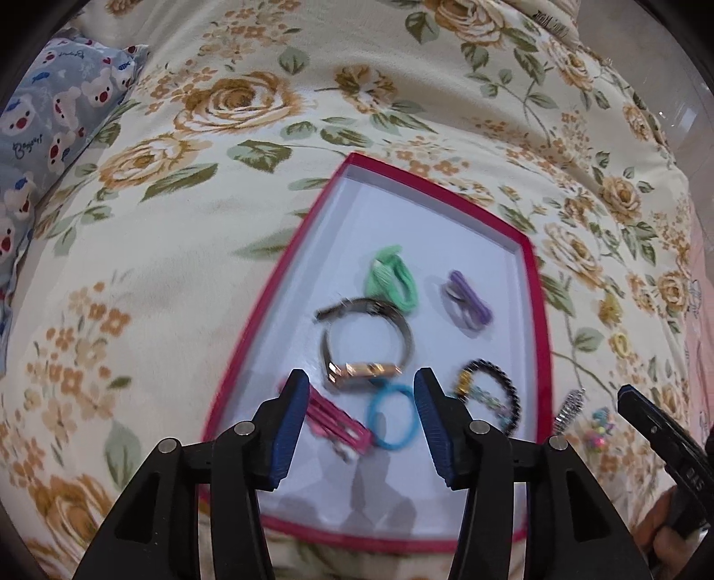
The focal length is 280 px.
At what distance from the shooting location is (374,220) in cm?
23.3

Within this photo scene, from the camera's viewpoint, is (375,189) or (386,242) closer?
(386,242)

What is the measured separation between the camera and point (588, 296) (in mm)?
278

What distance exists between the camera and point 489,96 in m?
0.33

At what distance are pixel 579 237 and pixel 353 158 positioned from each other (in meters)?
0.40

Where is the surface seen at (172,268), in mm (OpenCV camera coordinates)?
(-150, -29, 179)

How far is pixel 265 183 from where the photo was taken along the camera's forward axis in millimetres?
248

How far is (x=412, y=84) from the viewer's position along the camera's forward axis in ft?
1.05

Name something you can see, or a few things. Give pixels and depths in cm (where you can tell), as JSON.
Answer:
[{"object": "chain", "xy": [571, 408]}, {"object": "blue hair tie", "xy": [393, 415]}, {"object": "pink clip", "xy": [339, 424], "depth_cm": 13.9}, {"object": "purple hair tie", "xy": [467, 299]}, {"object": "watch", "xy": [366, 344], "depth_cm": 17.5}, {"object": "green hair tie", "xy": [393, 281]}]

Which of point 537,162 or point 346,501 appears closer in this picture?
point 346,501

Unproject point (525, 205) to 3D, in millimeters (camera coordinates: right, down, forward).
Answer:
(242, -148, 333)

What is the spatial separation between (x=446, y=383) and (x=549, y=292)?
0.20 meters

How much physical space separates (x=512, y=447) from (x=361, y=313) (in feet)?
0.43

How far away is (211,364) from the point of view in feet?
0.50

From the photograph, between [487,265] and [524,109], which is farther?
[524,109]

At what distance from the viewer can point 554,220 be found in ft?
1.11

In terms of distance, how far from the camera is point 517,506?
0.14 metres

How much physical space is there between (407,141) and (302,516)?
428 millimetres
